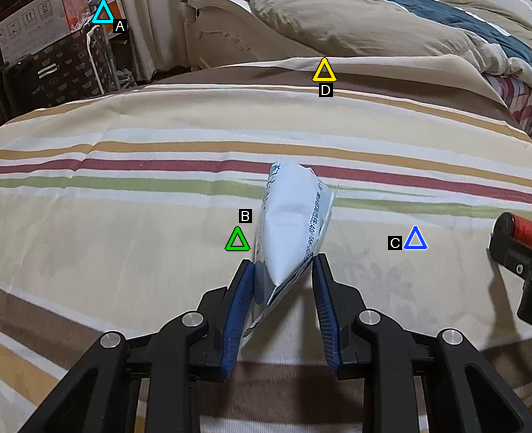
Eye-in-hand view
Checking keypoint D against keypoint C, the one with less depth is keypoint C.
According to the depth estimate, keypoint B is 14.8 centimeters from the camera.
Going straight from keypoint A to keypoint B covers 151.0 centimeters.
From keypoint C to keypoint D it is 20.5 centimeters.
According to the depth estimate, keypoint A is 92.1 centimeters from the camera.
